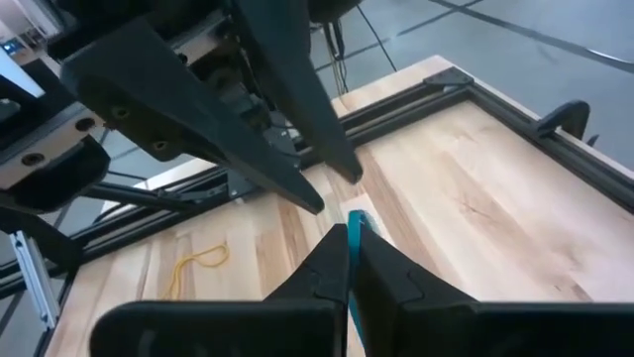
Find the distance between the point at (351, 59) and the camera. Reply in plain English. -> I'd estimate 280.8 cm.
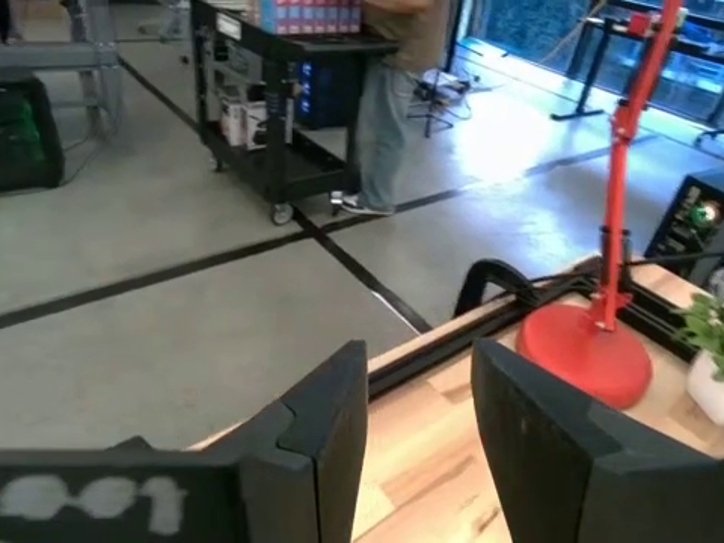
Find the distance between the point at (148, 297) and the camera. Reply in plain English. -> I'd estimate 184.8 cm.
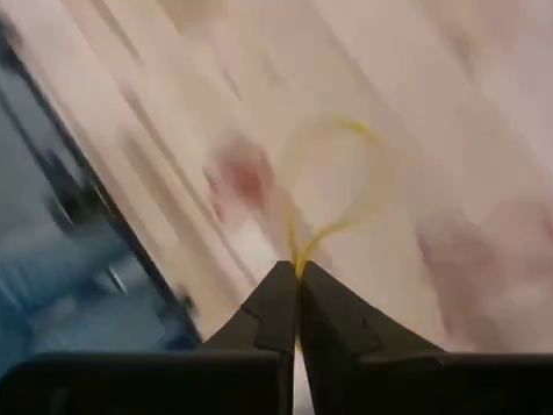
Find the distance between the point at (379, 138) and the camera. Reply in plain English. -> I'd estimate 23.9 cm.
